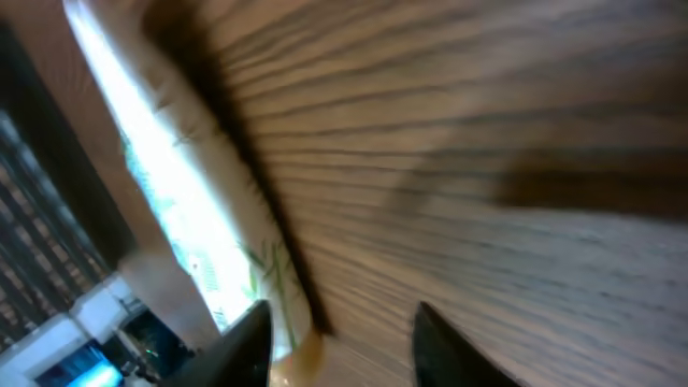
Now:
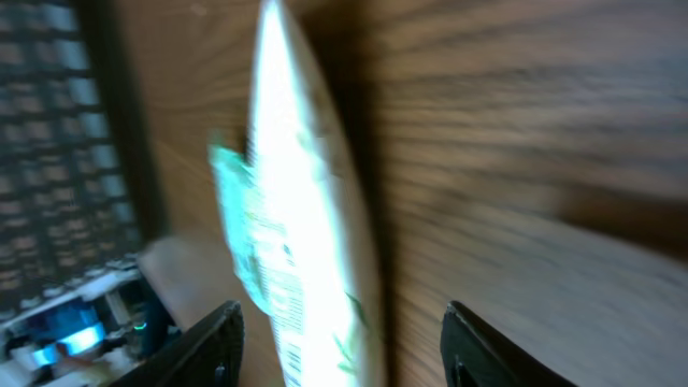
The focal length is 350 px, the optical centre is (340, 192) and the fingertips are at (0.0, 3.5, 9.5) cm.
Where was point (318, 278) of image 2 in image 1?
[211, 237]
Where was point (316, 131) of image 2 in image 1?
[156, 103]
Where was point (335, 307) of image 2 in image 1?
[234, 260]
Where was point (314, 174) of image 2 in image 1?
[170, 143]
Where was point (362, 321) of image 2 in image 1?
[256, 262]
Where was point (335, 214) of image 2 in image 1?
[197, 171]
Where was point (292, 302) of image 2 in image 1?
[205, 267]
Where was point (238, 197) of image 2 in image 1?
[146, 187]
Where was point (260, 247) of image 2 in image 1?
[170, 227]
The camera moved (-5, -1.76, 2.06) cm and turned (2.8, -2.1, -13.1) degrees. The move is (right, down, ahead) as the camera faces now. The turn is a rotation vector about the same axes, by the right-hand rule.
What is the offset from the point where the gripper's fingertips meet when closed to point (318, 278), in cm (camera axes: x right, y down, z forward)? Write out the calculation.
Match in image 1: (211, 237)
Lens distortion: small
Corrected for the turn = (211, 237) rotated by (-2.8, 2.1, 13.1) degrees = (216, 225)
Disparity in x = 216 − 318 = -102 px
Pixels from centre = 216 − 340 = -124 px
Depth = (focal length × move right − pixels from centre × move ahead) / disparity = (350 × (-5) − (-124) × 2.06) / (-102) = (-1750 − (-255.44)) / (-102) = -1494.56 / (-102) = 14.7 cm
Right of the camera = (x − centre x) × depth / focal length = (318 − 340) × 14.7 / 350 = -0.9 cm
Down from the camera = (y − centre y) × depth / focal length = (278 − 192) × 14.7 / 350 = 3.6 cm
From the fingertips = (right, down, depth) − fingertips = (-0.9, 3.6, 14.7) − (0.0, 3.5, 9.5) = (-0.9, 0.1, 5.2) cm
Between the fingers? no
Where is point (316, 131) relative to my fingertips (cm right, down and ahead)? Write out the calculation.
Match in image 1: (156, 103)
Lens distortion: small
Corrected for the turn = (156, 103) rotated by (-2.8, 2.1, 13.1) degrees = (196, 86)
Disparity in x = 196 − 316 = -120 px
Pixels from centre = 196 − 340 = -144 px
Depth = (focal length × move right − pixels from centre × move ahead) / disparity = (350 × (-5) − (-144) × 2.06) / (-120) = (-1750 − (-296.64)) / (-120) = -1453.36 / (-120) = 12.1 cm
Right of the camera = (x − centre x) × depth / focal length = (316 − 340) × 12.1 / 350 = -0.8 cm
Down from the camera = (y − centre y) × depth / focal length = (131 − 192) × 12.1 / 350 = -2.1 cm
From the fingertips = (right, down, depth) − fingertips = (-0.8, -2.1, 12.1) − (0.0, 3.5, 9.5) = (-0.8, -5.6, 2.6) cm
Between the fingers? no
